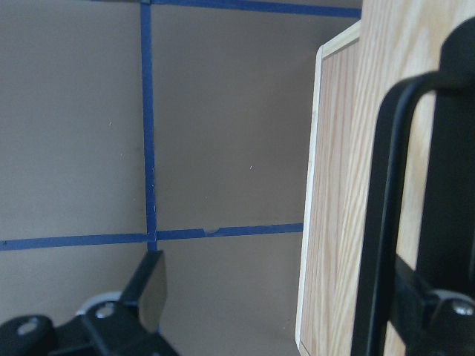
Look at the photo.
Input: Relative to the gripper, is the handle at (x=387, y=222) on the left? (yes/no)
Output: no
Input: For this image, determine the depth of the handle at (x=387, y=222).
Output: Maybe 119mm.
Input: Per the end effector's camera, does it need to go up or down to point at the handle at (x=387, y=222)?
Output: Head up to aim at the handle at (x=387, y=222).
